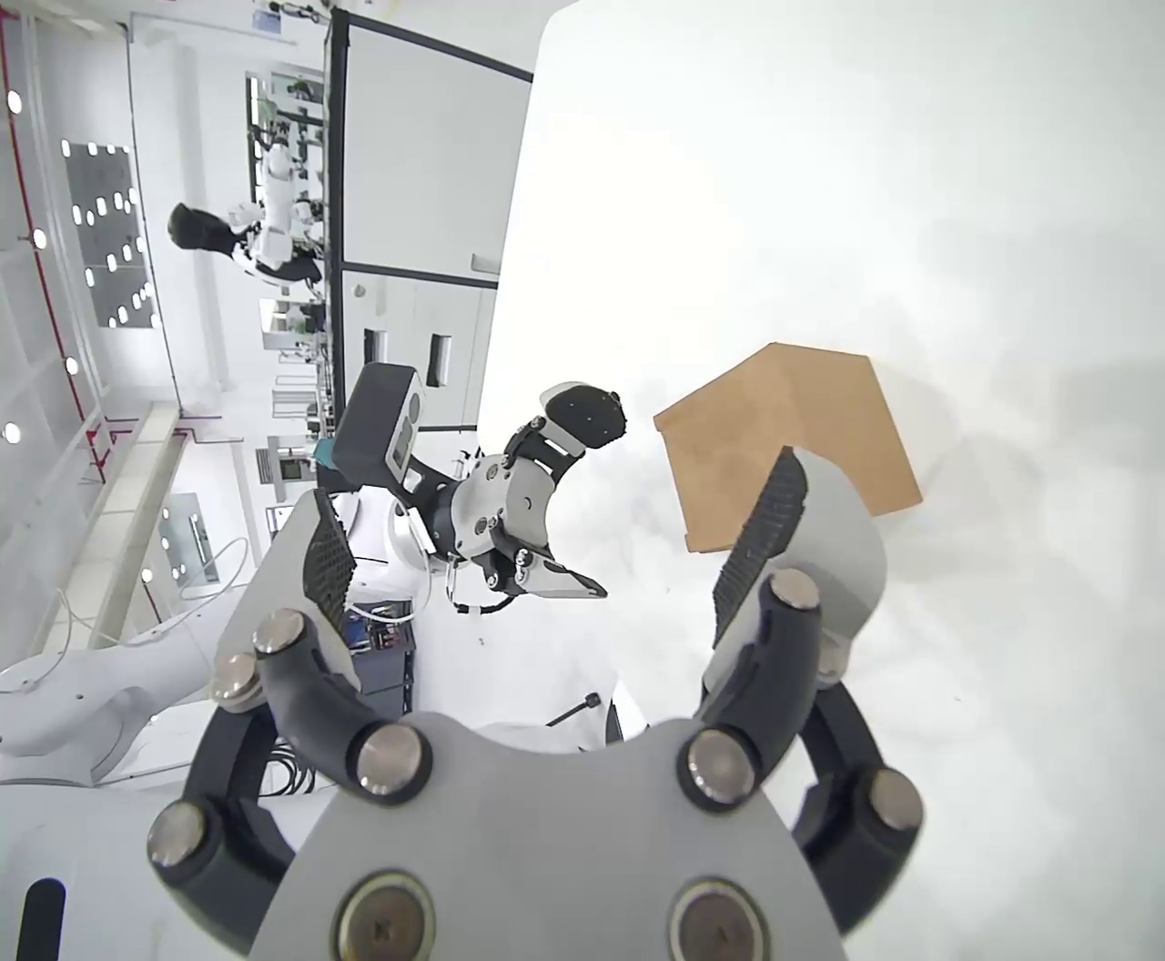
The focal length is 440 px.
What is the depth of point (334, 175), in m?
0.675
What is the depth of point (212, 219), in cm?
170.5
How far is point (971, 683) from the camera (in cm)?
18.5
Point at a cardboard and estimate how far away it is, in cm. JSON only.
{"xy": [811, 399], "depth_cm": 18.2}
